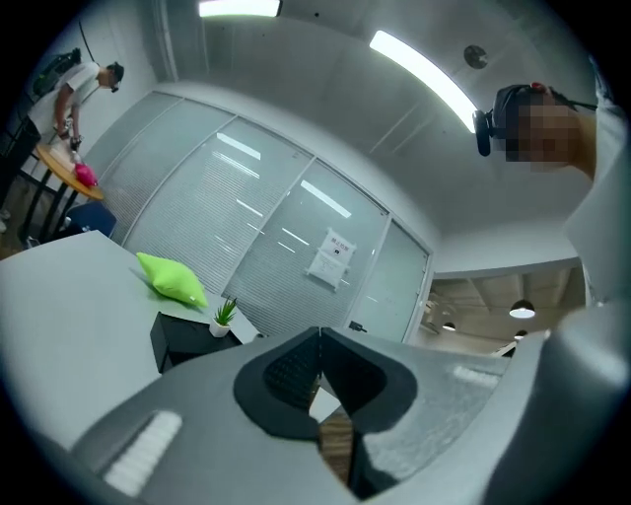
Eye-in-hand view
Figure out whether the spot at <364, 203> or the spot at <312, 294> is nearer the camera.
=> The spot at <312, 294>, I think.
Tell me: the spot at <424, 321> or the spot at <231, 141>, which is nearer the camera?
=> Closer: the spot at <231, 141>
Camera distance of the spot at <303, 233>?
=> The camera is 1.28 m from the spot at <303, 233>.
